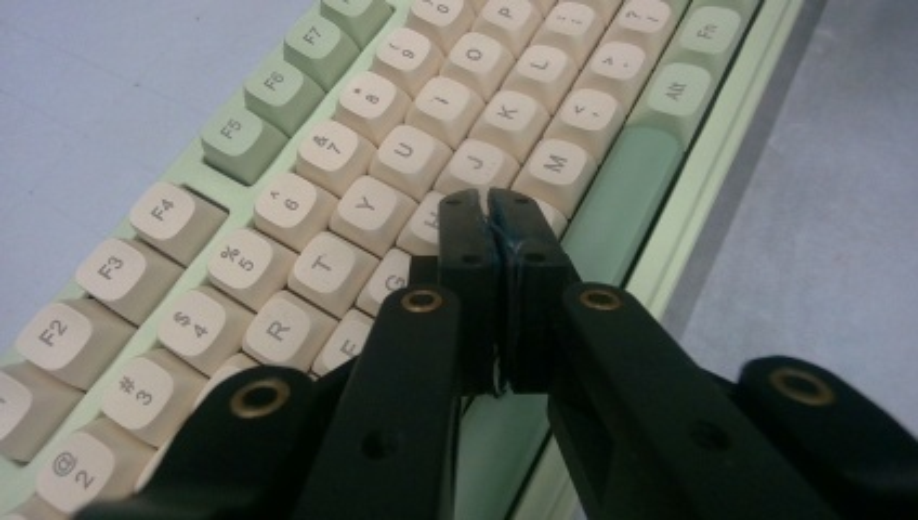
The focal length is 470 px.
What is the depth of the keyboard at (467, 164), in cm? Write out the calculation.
True size: about 21.0 cm
Endpoints: (35, 313), (777, 58)
Apparent size = sqrt((777 - 35)^2 + (313 - 58)^2) = 785 px
Depth = focal length * true size / apparent size = 470 * 21.0 / 785 = 12.6 cm
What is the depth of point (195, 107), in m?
0.19
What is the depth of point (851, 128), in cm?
14.6
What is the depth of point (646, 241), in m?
0.12
